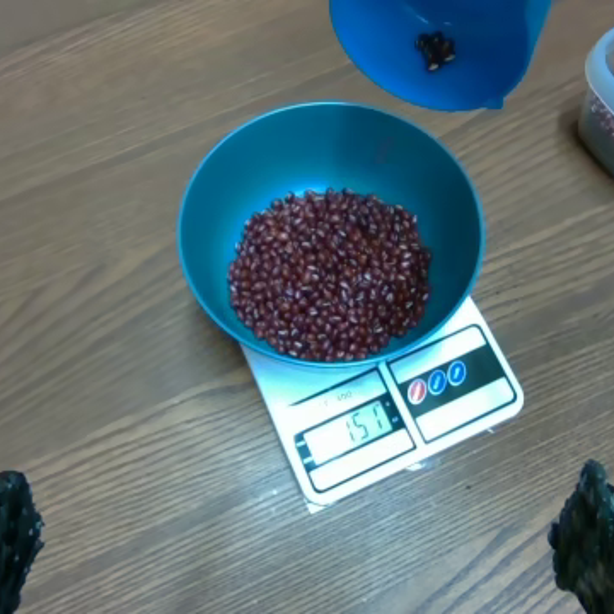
Relative to the hand, does the round teal-blue bowl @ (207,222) fall on the left or right? Use a full sentence. -> Relative to the end effector, the round teal-blue bowl falls on the left.
How far in front of the tool tip does the little flat white kitchen scale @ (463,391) sit along the gripper's pointing direction, ignoring sideways offset? Measure in millimeters. Use a full sentence. -> Counting only the direction the gripper points, the little flat white kitchen scale is ahead of the jaw tips by 221 mm.
Left of the end effector or right of it, where's the dark red-brown beans? Use a full sentence. -> Compared with the jaws, the dark red-brown beans are off to the right.
how much do we shift the wrist sideways to center the fingers on the little flat white kitchen scale
Measure in millimeters. Use a full sentence. -> Measured left/right from the fingertips, the little flat white kitchen scale sits 99 mm to the right.
How far into the scene is the round teal-blue bowl, counting from the camera? Measure in millimeters. Use a full sentence. -> The round teal-blue bowl lies at roughly 333 mm from the camera.
